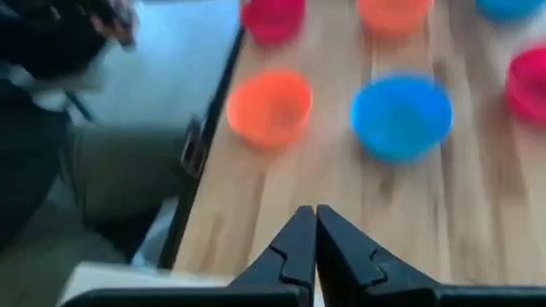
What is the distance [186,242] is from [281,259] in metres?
0.371

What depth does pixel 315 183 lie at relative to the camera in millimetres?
414

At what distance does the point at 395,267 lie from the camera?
0.210 ft

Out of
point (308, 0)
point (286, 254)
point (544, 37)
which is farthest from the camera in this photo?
point (308, 0)

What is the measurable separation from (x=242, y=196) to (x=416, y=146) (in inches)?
9.23

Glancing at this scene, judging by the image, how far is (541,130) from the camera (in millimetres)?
385

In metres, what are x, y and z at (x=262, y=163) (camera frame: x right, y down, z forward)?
(-0.014, 0.015, 0.448)

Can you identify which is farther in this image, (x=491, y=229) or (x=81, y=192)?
(x=81, y=192)

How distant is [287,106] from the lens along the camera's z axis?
0.482m

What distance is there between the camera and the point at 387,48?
20.30 inches

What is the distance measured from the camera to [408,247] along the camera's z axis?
350mm

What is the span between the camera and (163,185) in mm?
625

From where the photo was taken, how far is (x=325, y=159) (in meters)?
0.430

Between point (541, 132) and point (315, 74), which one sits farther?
point (315, 74)

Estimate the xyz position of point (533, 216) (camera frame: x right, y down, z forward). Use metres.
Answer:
(0.283, 0.069, 0.336)

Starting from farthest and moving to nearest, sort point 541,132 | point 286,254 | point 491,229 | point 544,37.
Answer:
point 544,37
point 541,132
point 491,229
point 286,254

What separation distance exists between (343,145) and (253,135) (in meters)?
0.127

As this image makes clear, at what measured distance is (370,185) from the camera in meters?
0.396

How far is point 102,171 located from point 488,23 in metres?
0.747

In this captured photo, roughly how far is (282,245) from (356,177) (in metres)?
0.347

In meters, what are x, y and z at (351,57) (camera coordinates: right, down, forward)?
(0.127, -0.155, 0.522)

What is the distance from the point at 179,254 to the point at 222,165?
131 millimetres

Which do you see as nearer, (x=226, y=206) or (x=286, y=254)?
(x=286, y=254)
